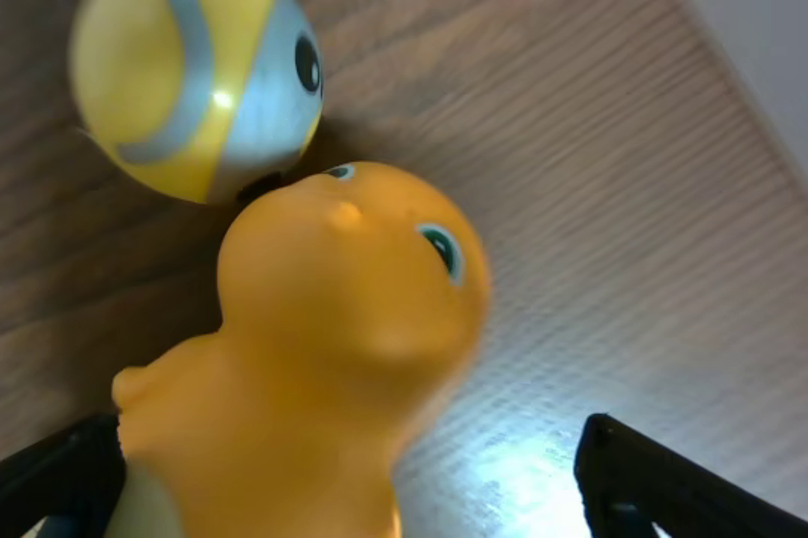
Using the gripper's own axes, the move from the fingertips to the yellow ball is 1.1 inches left, 2.6 inches up and 1.2 inches forward.
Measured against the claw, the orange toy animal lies left.
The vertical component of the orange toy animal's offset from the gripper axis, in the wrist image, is 0.2 inches up.
